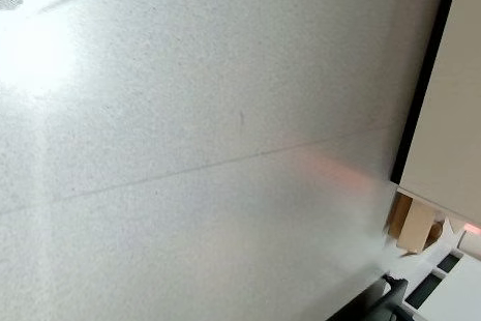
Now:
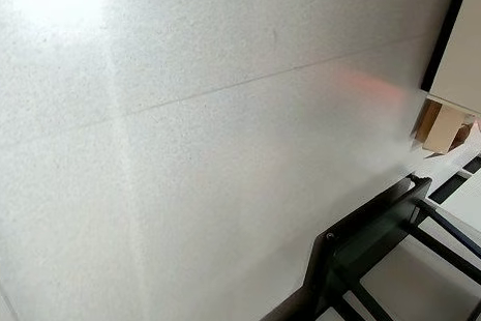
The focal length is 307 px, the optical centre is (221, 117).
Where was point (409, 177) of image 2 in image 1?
[384, 278]
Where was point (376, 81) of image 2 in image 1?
[346, 171]
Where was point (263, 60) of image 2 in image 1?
[227, 144]
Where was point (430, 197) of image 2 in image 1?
[407, 300]
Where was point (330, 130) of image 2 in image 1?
[300, 224]
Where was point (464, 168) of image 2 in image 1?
[438, 266]
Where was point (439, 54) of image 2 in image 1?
[405, 147]
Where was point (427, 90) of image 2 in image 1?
[397, 183]
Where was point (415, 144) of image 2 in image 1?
[388, 240]
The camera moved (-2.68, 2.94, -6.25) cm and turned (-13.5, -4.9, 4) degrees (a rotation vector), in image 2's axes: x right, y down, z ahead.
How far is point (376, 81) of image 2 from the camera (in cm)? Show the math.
Match in image 1: (346, 171)
Lens distortion: small
Corrected for the turn = (346, 171) rotated by (13.5, 4.9, -4) degrees = (377, 89)
Disparity in y = 89 − 81 = 8 px, too small to triangulate
Depth by eye ≈ 92.3 cm
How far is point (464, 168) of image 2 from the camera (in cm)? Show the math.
Match in image 1: (438, 266)
Lens distortion: small
Corrected for the turn = (438, 266) rotated by (13.5, 4.9, -4) degrees = (468, 175)
Disparity in y = 175 − 168 = 7 px, too small to triangulate
Depth by eye ≈ 180.3 cm
